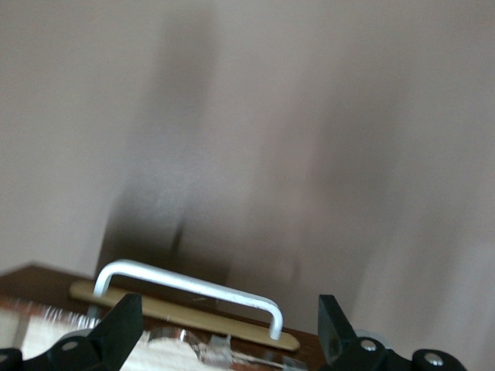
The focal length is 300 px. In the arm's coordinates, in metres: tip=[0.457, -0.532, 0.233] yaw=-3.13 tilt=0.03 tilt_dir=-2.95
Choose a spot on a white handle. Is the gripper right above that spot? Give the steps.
White handle: at (129, 268)
Where the gripper would land: (236, 219)
Offset right in the picture ≈ -0.091 m
Offset up in the picture ≈ -0.013 m
Picture right, in the arm's axes = (cos(yaw), sin(yaw)) = (cos(-3.13), sin(-3.13)) = (-1.000, -0.012)
Picture up, in the arm's axes = (-sin(yaw), cos(yaw)) = (0.012, -1.000)
Move = offset right * picture right + offset up * picture up = -0.091 * (-1.000, -0.012) + (-0.013) * (0.012, -1.000) = (0.091, 0.014) m
New position = tip + move = (0.457, -0.532) + (0.091, 0.014) = (0.548, -0.518) m
Length of the move = sqrt(0.091^2 + 0.014^2) = 0.092 m
Lined up (within 0.02 m)? 0.092 >= 0.02, so no
